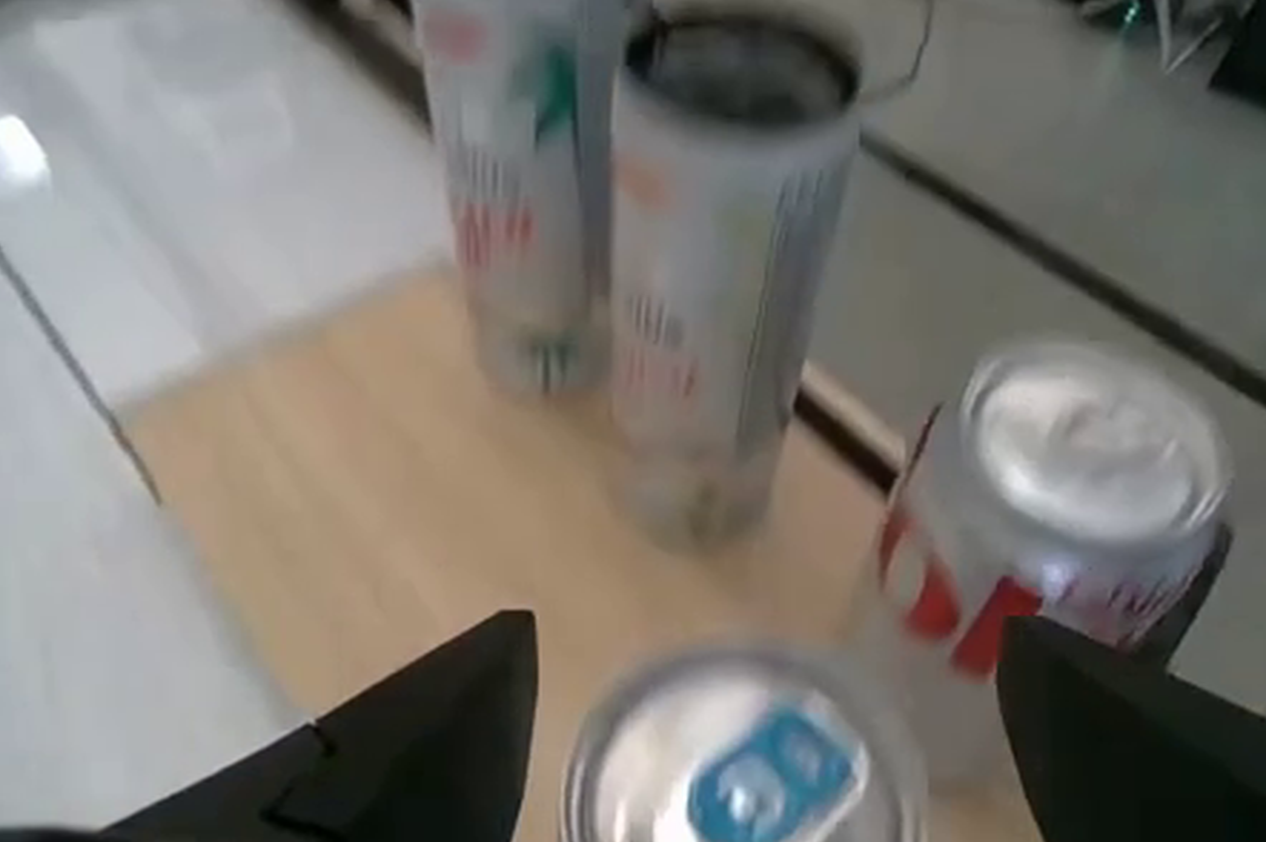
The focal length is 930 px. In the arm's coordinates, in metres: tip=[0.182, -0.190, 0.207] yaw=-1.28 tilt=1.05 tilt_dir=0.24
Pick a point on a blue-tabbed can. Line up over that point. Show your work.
Blue-tabbed can: pixel (743, 814)
Where the gripper would land: (737, 771)
Gap right in the picture ~ 0.001 m
Gap up in the picture ~ -0.007 m
Picture right, in the arm's axes = (cos(yaw), sin(yaw)) = (cos(-1.28), sin(-1.28)) = (0.287, -0.958)
Picture up, in the arm's axes = (-sin(yaw), cos(yaw)) = (0.958, 0.287)
Move = gap right * picture right + gap up * picture up = 0.001 * (0.287, -0.958) + (-0.007) * (0.958, 0.287) = (-0.006, -0.003) m
Goal = tip + move = (0.182, -0.190) + (-0.006, -0.003) = (0.176, -0.193) m
Distance to move = sqrt((-0.006)**2 + (-0.003)**2) = 0.007 m
Lined up already (within 0.02 m)? 0.007 < 0.02, so yes
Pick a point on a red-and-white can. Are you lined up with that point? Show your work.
Red-and-white can: pixel (1052, 534)
Where the gripper would land: (737, 771)
Gap right in the picture ~ 0.067 m
Gap up in the picture ~ 0.056 m
Picture right, in the arm's axes = (cos(yaw), sin(yaw)) = (cos(-1.28), sin(-1.28)) = (0.287, -0.958)
Picture up, in the arm's axes = (-sin(yaw), cos(yaw)) = (0.958, 0.287)
Move = gap right * picture right + gap up * picture up = 0.067 * (0.287, -0.958) + 0.056 * (0.958, 0.287) = (0.073, -0.048) m
Goal = tip + move = (0.182, -0.190) + (0.073, -0.048) = (0.255, -0.238) m
Distance to move = sqrt(0.073**2 + (-0.048)**2) = 0.087 m
Lined up (within 0.02 m)? 0.087 >= 0.02, so no
